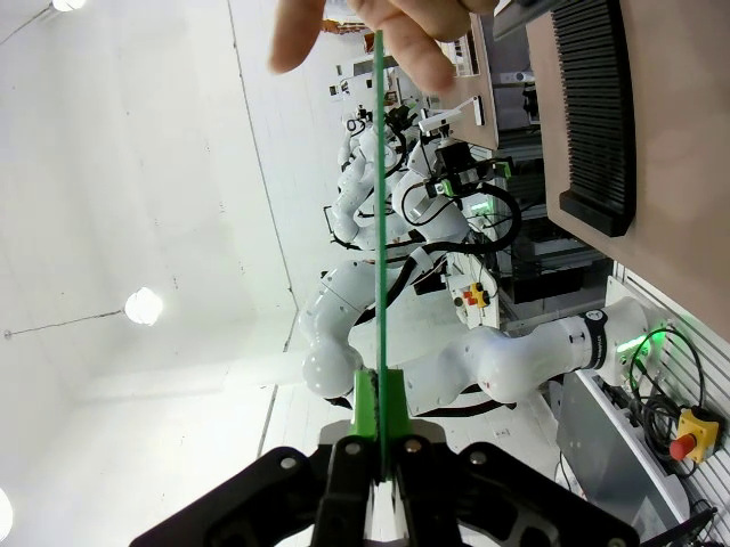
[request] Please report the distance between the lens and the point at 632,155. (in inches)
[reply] About 19.4 in from the camera.
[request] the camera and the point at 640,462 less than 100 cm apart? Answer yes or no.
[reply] yes
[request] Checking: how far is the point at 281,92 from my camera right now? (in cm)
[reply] 453.4 cm, roughly.
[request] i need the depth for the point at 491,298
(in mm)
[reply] It's 1960 mm away.
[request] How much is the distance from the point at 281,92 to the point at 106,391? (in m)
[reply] About 4.236 m apart.
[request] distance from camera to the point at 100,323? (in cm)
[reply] It's about 493.2 cm away.
